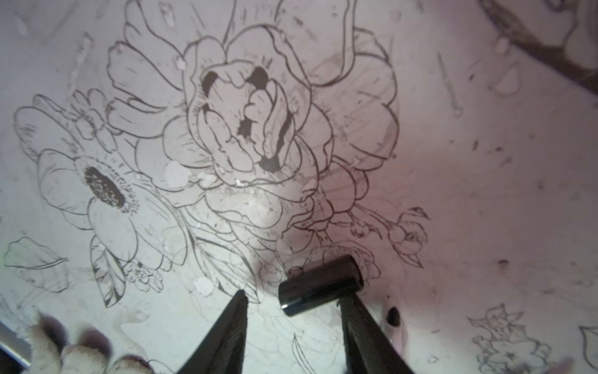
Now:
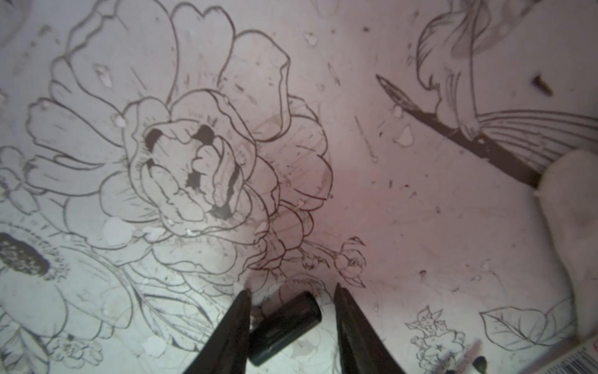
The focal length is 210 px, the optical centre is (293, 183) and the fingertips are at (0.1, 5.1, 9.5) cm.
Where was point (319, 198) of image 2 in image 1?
[378, 156]
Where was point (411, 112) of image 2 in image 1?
[524, 45]
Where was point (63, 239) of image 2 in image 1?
[134, 178]
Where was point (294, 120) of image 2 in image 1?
[358, 60]
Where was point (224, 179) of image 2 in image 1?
[275, 128]
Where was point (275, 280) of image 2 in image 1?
[319, 243]
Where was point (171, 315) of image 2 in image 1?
[219, 261]
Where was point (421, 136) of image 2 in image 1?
[534, 80]
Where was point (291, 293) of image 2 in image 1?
[335, 257]
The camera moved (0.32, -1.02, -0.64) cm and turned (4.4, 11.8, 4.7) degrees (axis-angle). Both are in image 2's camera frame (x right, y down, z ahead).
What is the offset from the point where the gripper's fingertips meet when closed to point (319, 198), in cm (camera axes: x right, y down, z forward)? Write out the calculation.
Match in image 1: (378, 156)
Lens distortion: small, but non-square pixels can throw off triangulation
Estimated depth ≈ 8.6 cm
Right of the camera = (x - centre x) * depth / focal length = (319 - 293) * 8.6 / 210 = 1.1 cm
Down from the camera = (y - centre y) * depth / focal length = (198 - 183) * 8.6 / 210 = 0.6 cm
From the fingertips = (right, down, depth) - fingertips = (1.1, 0.6, 8.6) - (0.1, 5.1, 9.5) = (1.0, -4.5, -0.9) cm
Would closing now pinch that exact spot? no
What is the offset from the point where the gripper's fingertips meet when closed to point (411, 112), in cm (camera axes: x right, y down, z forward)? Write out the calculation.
Match in image 1: (524, 45)
Lens distortion: small
With the camera's turn undone = (524, 45) rotated by (-4.4, -11.8, -4.7) degrees = (430, 74)
Disparity in y = 74 - 112 = -38 px
Pixels from centre = 74 - 183 = -109 px
Depth = (focal length * move down - pixels from centre * move ahead) / disparity = (210 * (-1.02) - (-109) * (-0.64)) / (-38) = (-214.2 - 69.76) / (-38) = -283.96 / (-38) = 7.5 cm
Right of the camera = (x - centre x) * depth / focal length = (411 - 293) * 7.5 / 210 = 4.2 cm
Down from the camera = (y - centre y) * depth / focal length = (112 - 183) * 7.5 / 210 = -2.5 cm
From the fingertips = (right, down, depth) - fingertips = (4.2, -2.5, 7.5) - (0.1, 5.1, 9.5) = (4.1, -7.6, -2.0) cm
Would closing now pinch that exact spot? no
